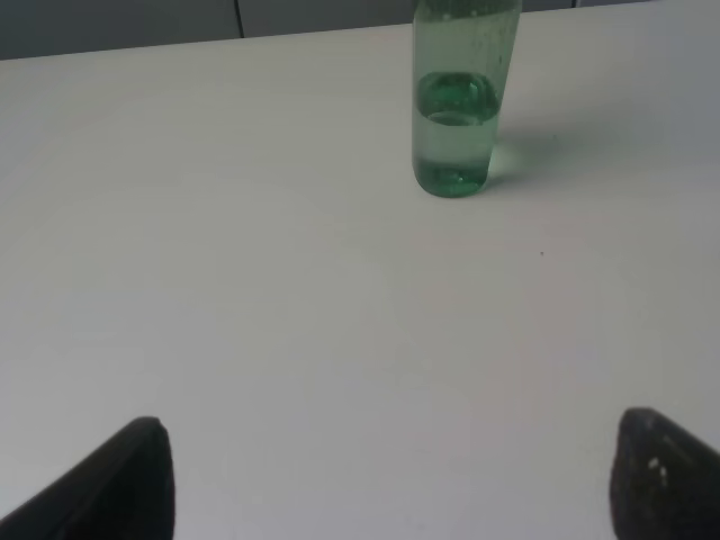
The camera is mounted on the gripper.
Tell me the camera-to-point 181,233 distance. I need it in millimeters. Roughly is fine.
About 498 mm.

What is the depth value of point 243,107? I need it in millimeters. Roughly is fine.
About 594 mm.

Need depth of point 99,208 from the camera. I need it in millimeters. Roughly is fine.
About 514 mm.

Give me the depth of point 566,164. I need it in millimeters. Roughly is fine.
About 539 mm.

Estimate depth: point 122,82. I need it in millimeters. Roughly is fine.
About 616 mm.

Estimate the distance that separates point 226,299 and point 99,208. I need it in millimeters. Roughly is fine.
About 137 mm.

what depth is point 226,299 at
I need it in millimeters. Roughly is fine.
About 456 mm.

